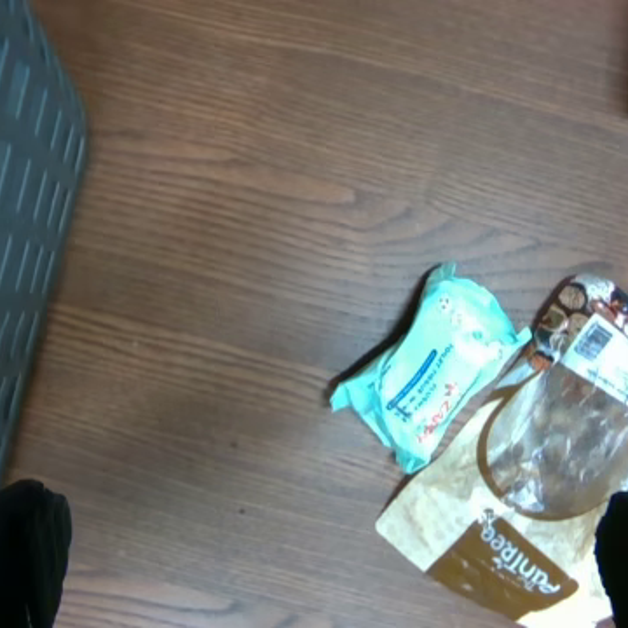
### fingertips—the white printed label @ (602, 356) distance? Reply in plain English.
Approximately 311 millimeters.

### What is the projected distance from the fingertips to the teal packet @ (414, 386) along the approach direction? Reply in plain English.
227 millimeters from the fingertips.

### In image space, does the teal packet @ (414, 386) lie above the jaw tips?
Yes.

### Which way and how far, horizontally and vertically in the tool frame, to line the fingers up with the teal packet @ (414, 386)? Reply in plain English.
The alignment correction needed for the teal packet @ (414, 386) in the gripper's frame is 53 millimeters right and 123 millimeters down.

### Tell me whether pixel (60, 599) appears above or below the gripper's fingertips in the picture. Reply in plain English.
In the picture, pixel (60, 599) is below the gripper's fingertips.

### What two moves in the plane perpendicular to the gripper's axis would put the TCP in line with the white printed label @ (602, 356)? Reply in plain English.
Move the gripper 172 millimeters right and 107 millimeters down.

